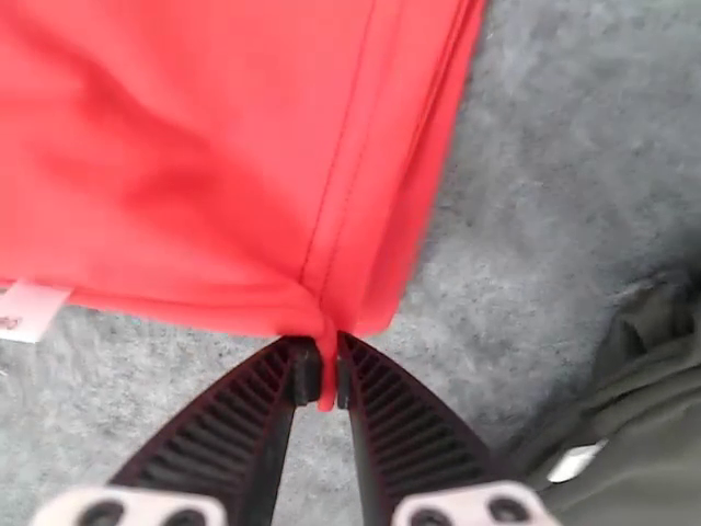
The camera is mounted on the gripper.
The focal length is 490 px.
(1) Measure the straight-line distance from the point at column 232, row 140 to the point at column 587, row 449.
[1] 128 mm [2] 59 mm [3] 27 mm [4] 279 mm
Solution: 1
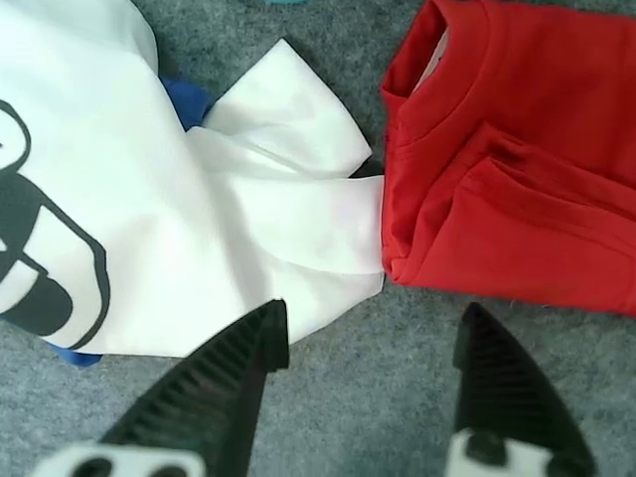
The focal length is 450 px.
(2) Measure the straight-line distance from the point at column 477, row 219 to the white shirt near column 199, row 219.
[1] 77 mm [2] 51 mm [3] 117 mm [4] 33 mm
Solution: 3
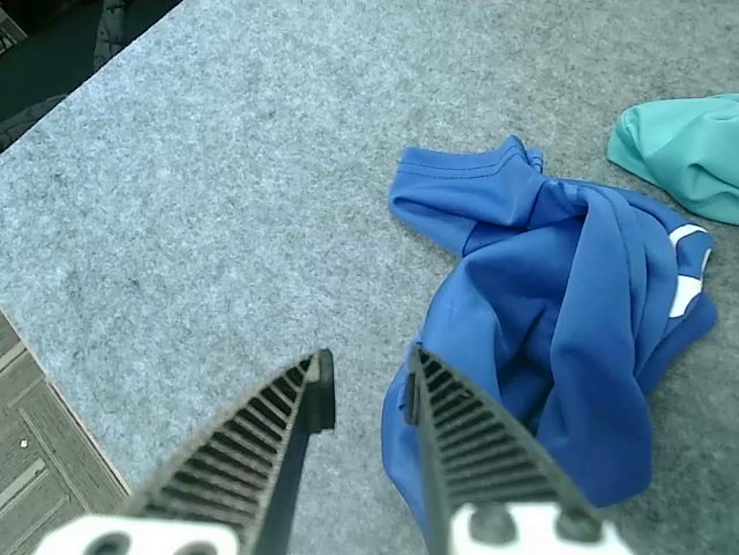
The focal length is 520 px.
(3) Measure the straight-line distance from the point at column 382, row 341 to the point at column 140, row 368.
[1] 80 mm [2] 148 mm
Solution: 2
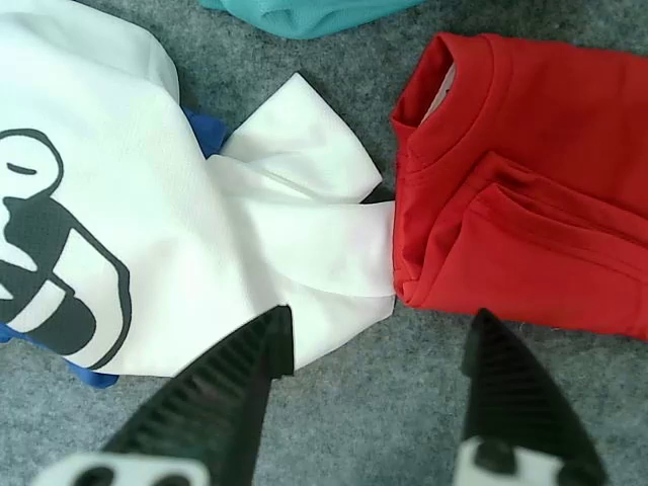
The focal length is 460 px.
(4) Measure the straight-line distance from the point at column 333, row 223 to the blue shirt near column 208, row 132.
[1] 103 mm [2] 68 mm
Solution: 2
